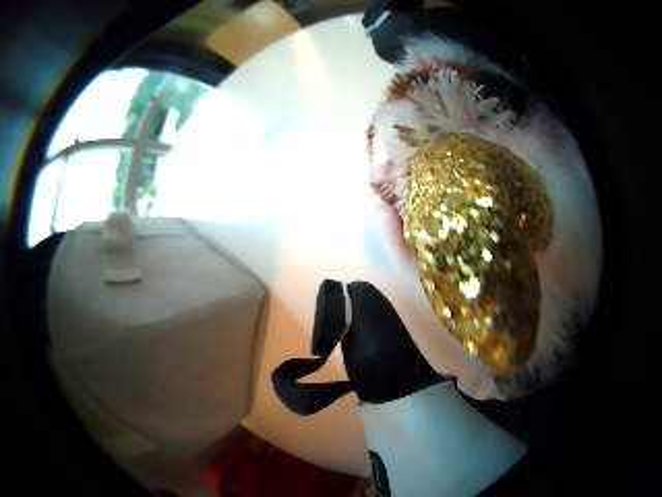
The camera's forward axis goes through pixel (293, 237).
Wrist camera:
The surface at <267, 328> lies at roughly 12 cm from the camera.
